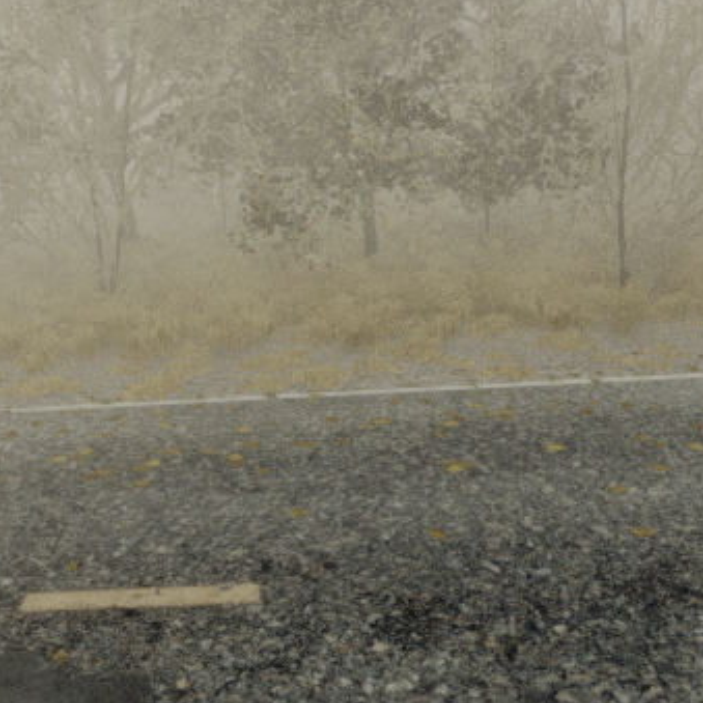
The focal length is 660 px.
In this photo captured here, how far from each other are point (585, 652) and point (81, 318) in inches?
388

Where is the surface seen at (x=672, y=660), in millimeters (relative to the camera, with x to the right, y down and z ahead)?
(1648, 1628, 3697)

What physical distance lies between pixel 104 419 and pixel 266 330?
3.61 m

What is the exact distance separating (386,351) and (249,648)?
20.3 feet

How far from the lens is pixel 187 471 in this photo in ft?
18.5

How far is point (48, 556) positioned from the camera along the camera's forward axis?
439 centimetres

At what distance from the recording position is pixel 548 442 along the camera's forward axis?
20.4 ft

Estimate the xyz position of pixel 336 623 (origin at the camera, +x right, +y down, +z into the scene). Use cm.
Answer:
(-10, 160, 386)

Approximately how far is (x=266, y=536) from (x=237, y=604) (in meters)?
0.76

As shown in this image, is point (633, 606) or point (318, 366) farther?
point (318, 366)

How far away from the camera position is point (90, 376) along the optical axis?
874 cm

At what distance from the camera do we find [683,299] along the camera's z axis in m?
10.9

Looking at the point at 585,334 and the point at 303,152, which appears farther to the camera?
the point at 303,152

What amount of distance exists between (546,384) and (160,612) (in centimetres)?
529

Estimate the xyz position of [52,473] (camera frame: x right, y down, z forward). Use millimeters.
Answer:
(-2680, 1104, 5586)

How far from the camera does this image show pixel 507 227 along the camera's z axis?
17.4 metres

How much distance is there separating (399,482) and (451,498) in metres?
0.45

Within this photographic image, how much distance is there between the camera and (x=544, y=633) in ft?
12.6

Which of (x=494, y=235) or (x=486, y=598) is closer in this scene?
(x=486, y=598)

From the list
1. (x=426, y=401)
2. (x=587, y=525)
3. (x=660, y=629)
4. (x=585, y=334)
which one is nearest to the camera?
(x=660, y=629)

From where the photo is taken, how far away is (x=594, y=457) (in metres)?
5.94

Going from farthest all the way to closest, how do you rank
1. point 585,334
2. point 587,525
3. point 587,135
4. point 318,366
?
point 587,135 → point 585,334 → point 318,366 → point 587,525

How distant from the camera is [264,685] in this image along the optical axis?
3398mm
